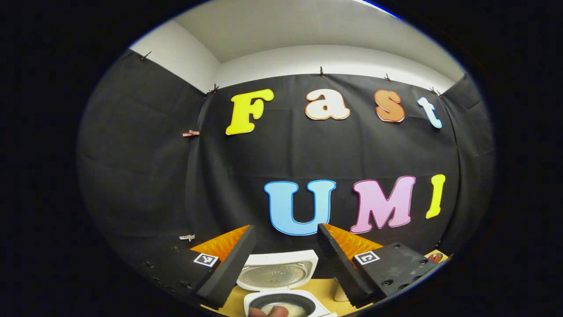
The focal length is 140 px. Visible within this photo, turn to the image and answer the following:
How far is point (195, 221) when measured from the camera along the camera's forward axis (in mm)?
649

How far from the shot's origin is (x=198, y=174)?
72.9 cm

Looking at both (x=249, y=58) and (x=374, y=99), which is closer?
(x=374, y=99)

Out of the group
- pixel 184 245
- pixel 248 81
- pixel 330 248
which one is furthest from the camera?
pixel 248 81

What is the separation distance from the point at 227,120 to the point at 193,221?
72.7 cm

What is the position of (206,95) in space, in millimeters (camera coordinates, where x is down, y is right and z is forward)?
(-593, -604, 890)

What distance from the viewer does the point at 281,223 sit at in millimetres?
588

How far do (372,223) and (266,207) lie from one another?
50.9 cm

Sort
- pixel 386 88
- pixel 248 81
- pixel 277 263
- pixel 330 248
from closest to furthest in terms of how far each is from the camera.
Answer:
1. pixel 330 248
2. pixel 277 263
3. pixel 386 88
4. pixel 248 81

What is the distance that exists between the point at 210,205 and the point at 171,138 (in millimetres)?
499

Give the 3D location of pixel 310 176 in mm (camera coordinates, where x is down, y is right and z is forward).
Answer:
(77, 121, 610)

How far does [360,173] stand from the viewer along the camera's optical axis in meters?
0.565

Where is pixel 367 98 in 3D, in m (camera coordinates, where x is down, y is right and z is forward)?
(-0.406, 0.486, 0.623)

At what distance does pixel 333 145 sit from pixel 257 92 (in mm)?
593

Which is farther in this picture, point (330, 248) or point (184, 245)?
point (184, 245)

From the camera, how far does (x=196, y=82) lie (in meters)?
0.829

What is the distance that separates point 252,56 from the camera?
3.173ft

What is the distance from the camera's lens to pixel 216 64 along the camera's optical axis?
102.6cm

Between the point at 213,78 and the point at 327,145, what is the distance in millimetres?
1222

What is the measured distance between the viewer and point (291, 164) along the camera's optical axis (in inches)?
25.16

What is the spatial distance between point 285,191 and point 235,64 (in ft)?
4.355

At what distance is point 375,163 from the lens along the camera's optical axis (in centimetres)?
55.3

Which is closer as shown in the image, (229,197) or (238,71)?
(229,197)
